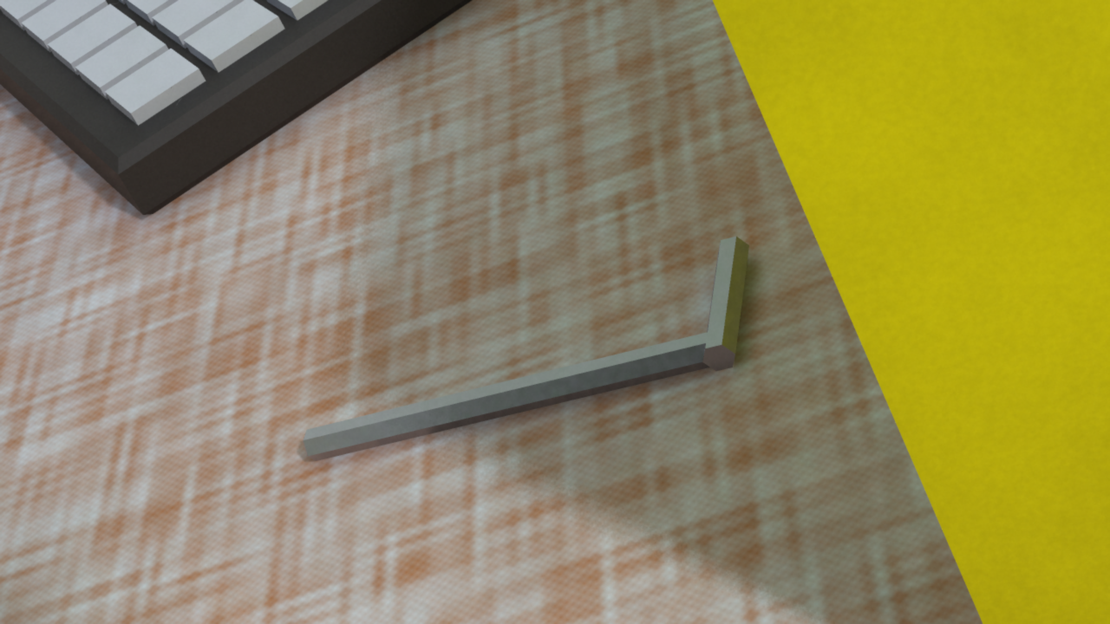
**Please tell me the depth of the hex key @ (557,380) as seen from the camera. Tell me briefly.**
Close to 381 millimetres.

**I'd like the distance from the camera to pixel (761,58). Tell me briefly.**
244 millimetres, roughly.

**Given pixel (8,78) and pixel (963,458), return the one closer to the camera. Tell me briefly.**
It looks like pixel (963,458) is nearer.

